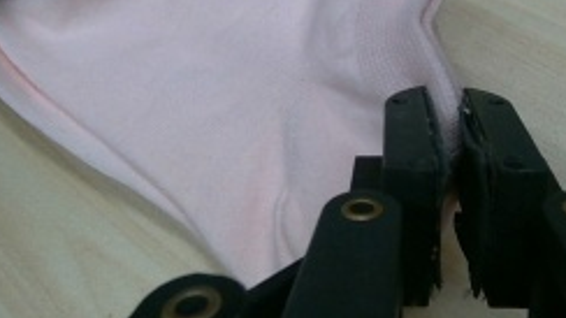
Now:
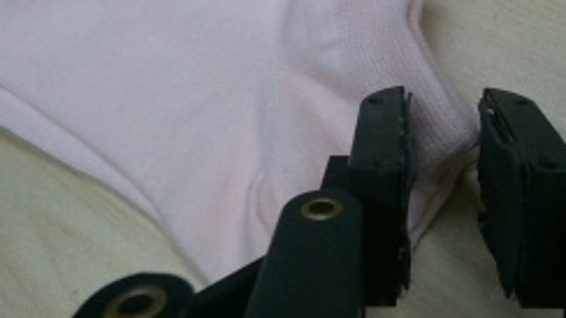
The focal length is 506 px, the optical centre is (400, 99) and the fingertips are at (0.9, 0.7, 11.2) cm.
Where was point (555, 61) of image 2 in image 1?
out of view
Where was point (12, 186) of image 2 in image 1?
[49, 211]
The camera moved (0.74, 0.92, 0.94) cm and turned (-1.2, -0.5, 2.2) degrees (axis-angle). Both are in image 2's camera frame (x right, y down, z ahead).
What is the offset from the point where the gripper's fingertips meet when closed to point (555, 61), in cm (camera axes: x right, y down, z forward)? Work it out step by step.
In image 1: out of view, so can't triangulate
Depth ~ 12.9 cm
Right of the camera = (x - centre x) * depth / focal length = (555 - 400) * 12.9 / 506 = 4.0 cm
Down from the camera = (y - centre y) * depth / focal length = (61 - 99) * 12.9 / 506 = -1.0 cm
Offset = (right, down, depth) - fingertips = (4.0, -1.0, 12.9) - (0.9, 0.7, 11.2) = (3.1, -1.7, 1.7) cm
If I closed now, would that point be between the fingertips? no
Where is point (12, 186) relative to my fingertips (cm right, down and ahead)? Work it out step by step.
In image 1: (49, 211)
Lens distortion: small
With the camera's turn undone = (49, 211) rotated by (1.2, 0.5, -2.2) degrees = (61, 212)
Parallax in x = 61 - 12 = 49 px
Pixels from centre = 61 - 400 = -339 px
Depth = (focal length * move right - pixels from centre * move ahead) / parallax = (506 * 0.74 - (-339) * 0.94) / 49 = (374.44 - (-318.66)) / 49 = 693.1 / 49 = 14.1 cm
Right of the camera = (x - centre x) * depth / focal length = (12 - 400) * 14.1 / 506 = -10.8 cm
Down from the camera = (y - centre y) * depth / focal length = (186 - 99) * 14.1 / 506 = 2.4 cm
Offset = (right, down, depth) - fingertips = (-10.8, 2.4, 14.1) - (0.9, 0.7, 11.2) = (-11.7, 1.7, 2.9) cm
If I closed now, would that point be between the fingertips? no
